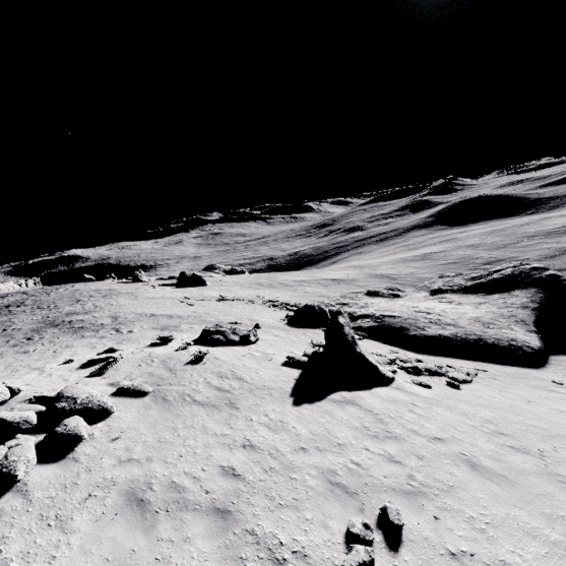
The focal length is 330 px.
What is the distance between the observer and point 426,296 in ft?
127

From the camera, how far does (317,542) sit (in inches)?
233

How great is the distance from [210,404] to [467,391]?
11.4 m

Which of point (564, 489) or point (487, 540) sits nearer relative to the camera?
point (487, 540)

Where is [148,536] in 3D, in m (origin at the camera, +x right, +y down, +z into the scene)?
(-2.45, 4.63, 5.71)

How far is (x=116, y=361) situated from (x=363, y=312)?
21.8 meters

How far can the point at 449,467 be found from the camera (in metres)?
8.32

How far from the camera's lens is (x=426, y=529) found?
6.39m

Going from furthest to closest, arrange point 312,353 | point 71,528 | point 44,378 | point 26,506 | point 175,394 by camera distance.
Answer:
point 312,353 > point 44,378 > point 175,394 > point 26,506 > point 71,528

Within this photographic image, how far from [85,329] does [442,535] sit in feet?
90.8

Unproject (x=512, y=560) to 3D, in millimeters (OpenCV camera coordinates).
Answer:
(4331, 5250, 5830)

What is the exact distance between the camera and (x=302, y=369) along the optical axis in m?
14.2

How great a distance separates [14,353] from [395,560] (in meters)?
25.6

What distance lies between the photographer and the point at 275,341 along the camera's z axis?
19.5 m

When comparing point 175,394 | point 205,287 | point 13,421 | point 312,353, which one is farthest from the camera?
point 205,287

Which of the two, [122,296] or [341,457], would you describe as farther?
[122,296]

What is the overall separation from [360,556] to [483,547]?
103 inches

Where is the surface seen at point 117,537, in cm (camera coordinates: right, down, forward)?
(-297, 458, 562)

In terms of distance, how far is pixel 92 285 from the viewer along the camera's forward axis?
60207mm

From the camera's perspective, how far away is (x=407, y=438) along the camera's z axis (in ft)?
31.1

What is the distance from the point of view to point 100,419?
9153 millimetres

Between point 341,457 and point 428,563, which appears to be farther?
point 341,457

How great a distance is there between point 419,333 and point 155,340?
18.5 meters
